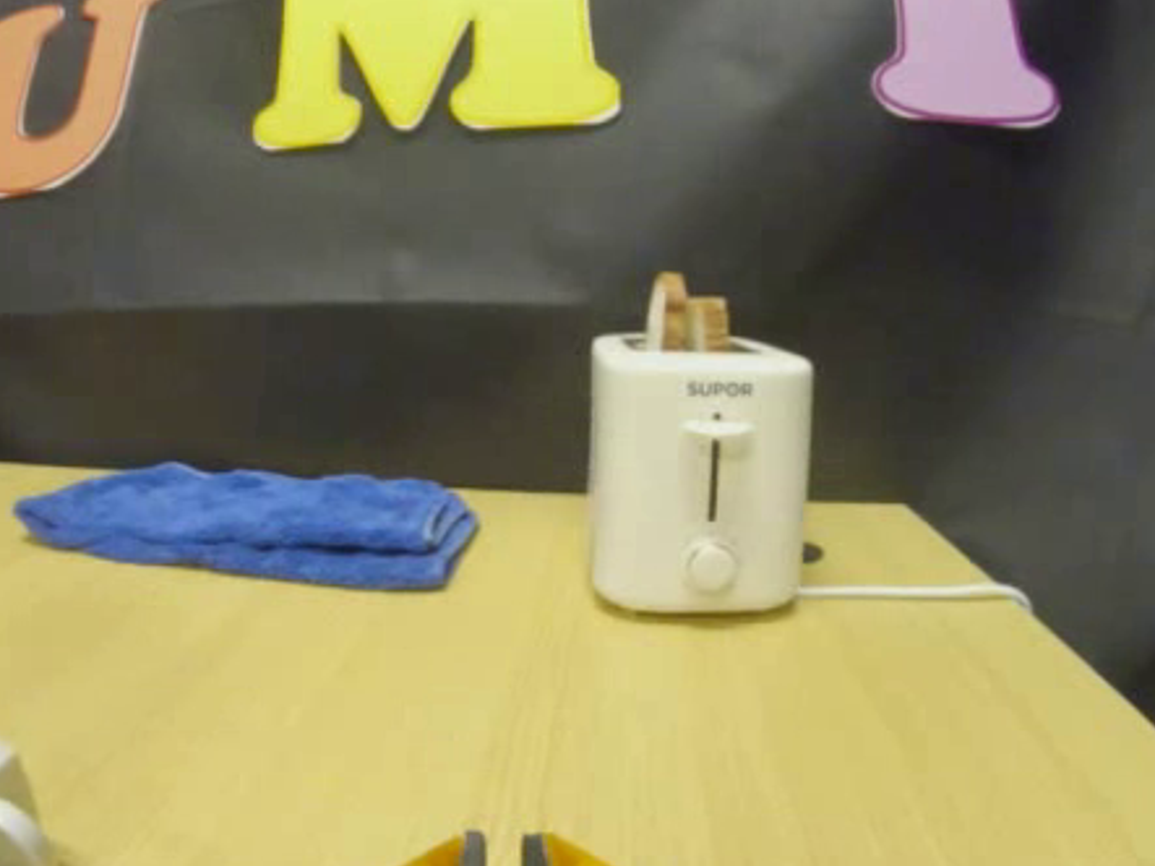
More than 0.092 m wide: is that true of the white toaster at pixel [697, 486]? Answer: Yes
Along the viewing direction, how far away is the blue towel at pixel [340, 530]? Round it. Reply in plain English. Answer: Approximately 0.55 m.
